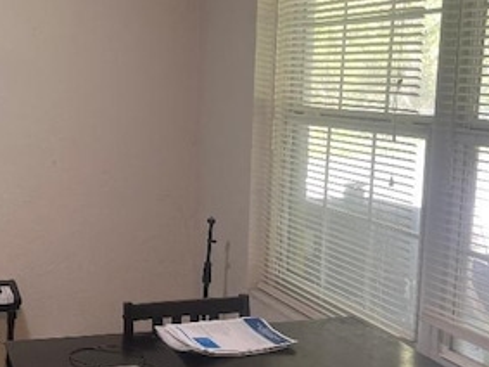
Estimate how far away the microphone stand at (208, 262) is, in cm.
304.9
